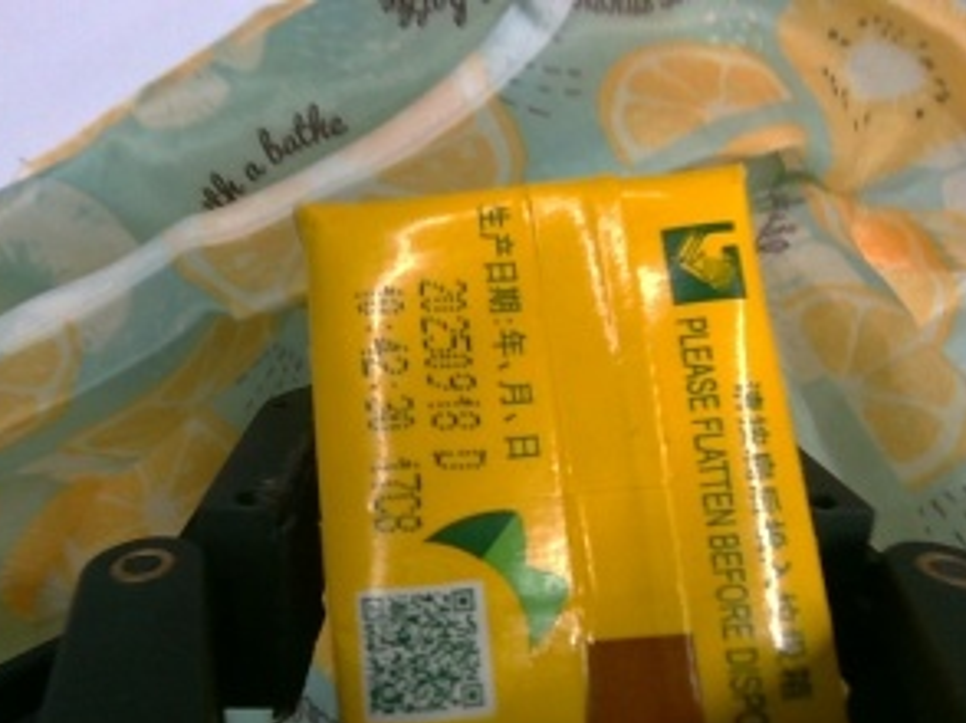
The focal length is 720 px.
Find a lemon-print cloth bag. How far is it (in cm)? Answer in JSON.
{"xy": [8, 382], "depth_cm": 9.9}
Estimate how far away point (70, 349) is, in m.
0.10
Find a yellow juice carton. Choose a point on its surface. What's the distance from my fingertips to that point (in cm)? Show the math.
Where the fingertips would meet: pixel (498, 441), depth ≈ 11.4 cm
Yellow juice carton: pixel (579, 616), depth ≈ 4.9 cm
Ahead = object depth - fingertip depth = 4.9 - 11.4 = -6.5 cm
Right of the fingertips ≈ 0.0 cm
Down from the fingertips ≈ 0.8 cm
Total distance = √(ahead² + right² + down²) = √((-6.5)² + 0.0² + 0.8²) = 6.5 cm
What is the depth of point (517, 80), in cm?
10.7
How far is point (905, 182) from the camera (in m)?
0.14
